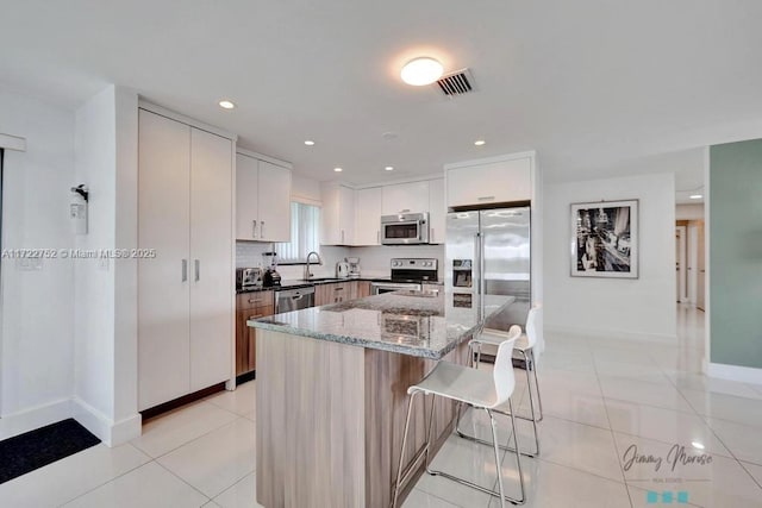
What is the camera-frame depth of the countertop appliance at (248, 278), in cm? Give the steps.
Opposite edges: (235, 278), (262, 278)
Actual span across the view ≈ 29.8 cm
Span in pixels = 262 − 235 = 27 px
Focal length ≈ 320 px
Distance = focal length × actual span / span in pixels = 320 × 29.8 / 27 = 353.2 cm
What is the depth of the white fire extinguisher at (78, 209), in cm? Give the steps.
Opposite edges: (79, 184), (79, 234)
Actual span across the view ≈ 36.6 cm
Span in pixels = 234 − 184 = 50 px
Distance = focal length × actual span / span in pixels = 320 × 36.6 / 50 = 234.2 cm
